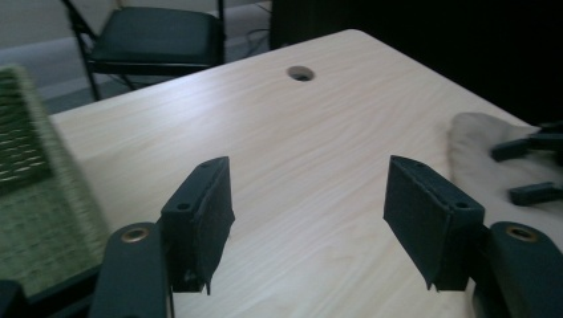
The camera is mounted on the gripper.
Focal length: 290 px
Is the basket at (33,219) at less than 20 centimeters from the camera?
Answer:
no
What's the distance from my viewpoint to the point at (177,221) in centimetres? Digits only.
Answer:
6.8
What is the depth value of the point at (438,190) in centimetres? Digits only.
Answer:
7.6
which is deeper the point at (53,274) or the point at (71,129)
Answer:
point at (71,129)
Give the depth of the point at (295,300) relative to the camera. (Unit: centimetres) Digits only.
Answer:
25.3
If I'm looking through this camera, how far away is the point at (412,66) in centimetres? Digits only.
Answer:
57.2
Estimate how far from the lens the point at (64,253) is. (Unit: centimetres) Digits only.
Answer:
25.0
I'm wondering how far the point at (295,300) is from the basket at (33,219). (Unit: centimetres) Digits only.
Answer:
25.5
